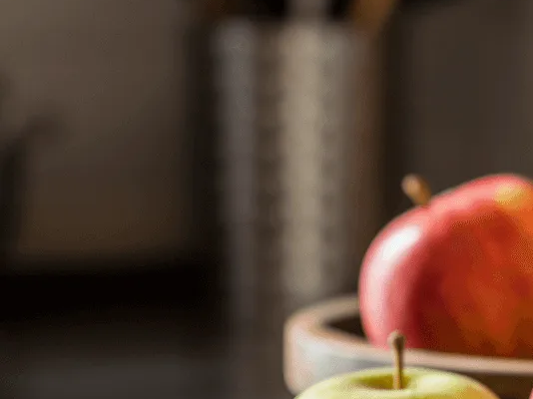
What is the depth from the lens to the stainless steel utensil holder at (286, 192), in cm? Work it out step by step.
Opposite edges: (268, 26), (268, 363)
True size parallel to the image plane ≈ 22.9 cm
Size in the image = 363 − 26 = 337 px
Focal length ≈ 2920 px
Distance = focal length × true size / size in the image = 2920 × 22.9 / 337 = 198.4 cm
